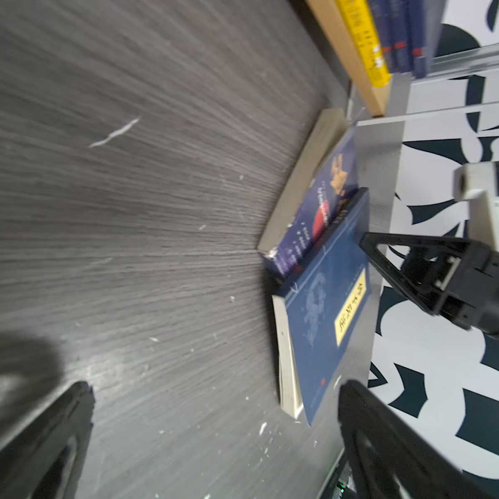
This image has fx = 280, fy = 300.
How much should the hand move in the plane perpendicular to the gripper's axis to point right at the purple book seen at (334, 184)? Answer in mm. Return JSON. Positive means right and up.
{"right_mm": 107, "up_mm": 19}
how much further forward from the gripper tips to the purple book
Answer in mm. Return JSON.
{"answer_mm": 172}
